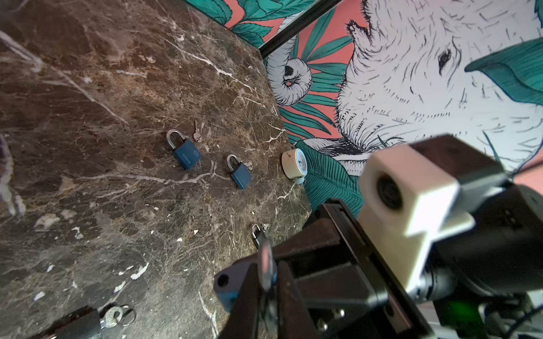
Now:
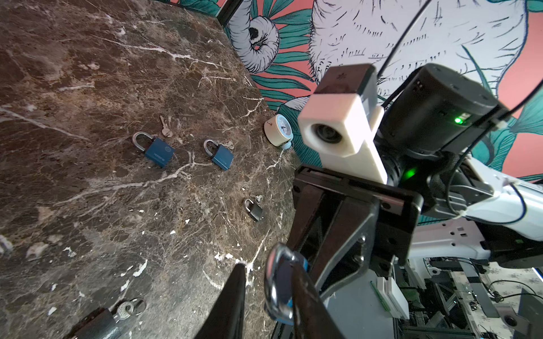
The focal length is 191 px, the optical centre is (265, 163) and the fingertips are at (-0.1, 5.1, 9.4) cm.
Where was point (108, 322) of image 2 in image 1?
[93, 326]
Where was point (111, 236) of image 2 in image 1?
[120, 227]
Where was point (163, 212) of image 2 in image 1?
[175, 215]
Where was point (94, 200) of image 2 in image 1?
[116, 184]
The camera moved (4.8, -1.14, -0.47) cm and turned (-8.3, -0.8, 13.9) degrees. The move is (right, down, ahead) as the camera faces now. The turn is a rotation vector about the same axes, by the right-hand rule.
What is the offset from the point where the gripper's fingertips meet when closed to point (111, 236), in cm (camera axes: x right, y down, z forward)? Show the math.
Same point in image 1: (120, 227)
Lens distortion: small
Without the rotation = (120, 227) rotated by (8.3, 0.8, -13.9) degrees = (146, 228)
Shift in x = 146 - 111 = 35 px
Pixels from centre = 146 - 265 = -119 px
Depth = (focal length · move right - pixels from centre · move ahead) / shift = (191 · 4.8 - (-119) · (-0.47)) / 35 = (916.8 - 55.93) / 35 = 860.87 / 35 = 24.6 cm
Right of the camera ≈ -20.0 cm
Down from the camera ≈ 8.9 cm
Offset = (right, down, depth) - fingertips = (-20.0, 8.9, 24.6) - (-0.1, 5.1, 9.4) = (-19.9, 3.8, 15.2) cm
Between the fingers? no
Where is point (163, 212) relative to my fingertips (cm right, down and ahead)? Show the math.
Same point in image 1: (175, 215)
Lens distortion: small
Without the rotation = (175, 215) rotated by (8.3, 0.8, -13.9) degrees = (193, 205)
Shift in x = 193 - 163 = 30 px
Pixels from centre = 193 - 265 = -72 px
Depth = (focal length · move right - pixels from centre · move ahead) / shift = (191 · 4.8 - (-72) · (-0.47)) / 30 = (916.8 - 33.84) / 30 = 882.96 / 30 = 29.4 cm
Right of the camera ≈ -15.9 cm
Down from the camera ≈ 7.1 cm
Offset = (right, down, depth) - fingertips = (-15.9, 7.1, 29.4) - (-0.1, 5.1, 9.4) = (-15.8, 2.0, 20.0) cm
Between the fingers? no
